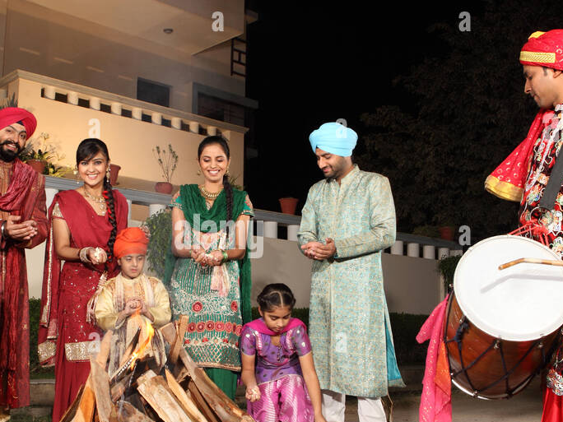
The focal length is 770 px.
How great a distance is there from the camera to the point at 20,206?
4809 millimetres

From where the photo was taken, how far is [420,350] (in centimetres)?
1112

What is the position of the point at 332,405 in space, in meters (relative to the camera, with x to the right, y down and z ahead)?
(0.35, 1.31, 5.13)

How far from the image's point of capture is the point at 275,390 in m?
5.04

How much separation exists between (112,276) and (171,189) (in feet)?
24.9

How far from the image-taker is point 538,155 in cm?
382

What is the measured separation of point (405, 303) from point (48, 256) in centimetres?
896

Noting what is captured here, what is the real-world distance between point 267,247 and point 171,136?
527cm

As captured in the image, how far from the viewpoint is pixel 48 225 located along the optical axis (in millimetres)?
4879

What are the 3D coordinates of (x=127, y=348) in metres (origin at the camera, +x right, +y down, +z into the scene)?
(-0.74, 0.67, 3.63)

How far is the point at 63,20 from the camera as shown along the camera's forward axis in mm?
15104

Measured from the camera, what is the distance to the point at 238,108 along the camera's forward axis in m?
18.6

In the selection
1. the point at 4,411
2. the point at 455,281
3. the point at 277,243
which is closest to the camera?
the point at 455,281

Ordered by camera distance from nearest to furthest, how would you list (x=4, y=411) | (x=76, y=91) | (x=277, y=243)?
(x=4, y=411) → (x=277, y=243) → (x=76, y=91)

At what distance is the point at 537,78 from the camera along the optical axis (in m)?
3.85

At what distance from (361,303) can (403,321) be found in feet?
21.8

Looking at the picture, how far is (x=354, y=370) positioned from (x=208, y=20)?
485 inches

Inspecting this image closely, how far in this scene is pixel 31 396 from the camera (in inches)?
264

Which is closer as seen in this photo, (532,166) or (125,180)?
(532,166)

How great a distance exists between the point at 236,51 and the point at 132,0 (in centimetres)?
383

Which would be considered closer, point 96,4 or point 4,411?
point 4,411

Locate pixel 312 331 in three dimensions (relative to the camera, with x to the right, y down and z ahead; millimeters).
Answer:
(212, 837, 5277)

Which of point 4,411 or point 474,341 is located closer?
point 474,341
